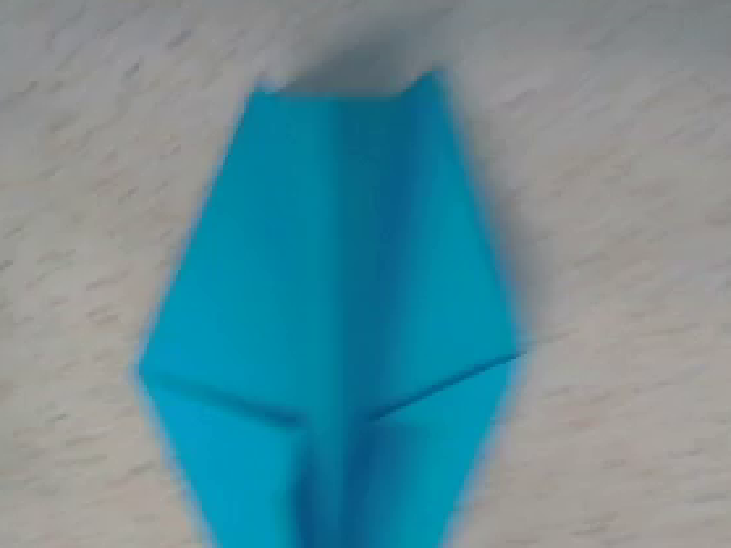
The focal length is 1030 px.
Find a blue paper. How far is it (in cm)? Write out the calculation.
Pixel: (334, 336)
Opposite edges: (151, 335), (470, 469)
Apparent size = √((470 − 151)² + (469 − 335)²) = 346 px
True size ≈ 9.7 cm
Distance from the camera = focal length × true size ÷ apparent size = 1030 × 9.7 ÷ 346 = 28.9 cm
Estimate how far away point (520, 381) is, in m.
0.299
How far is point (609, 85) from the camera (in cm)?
31.1
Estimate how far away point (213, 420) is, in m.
0.284
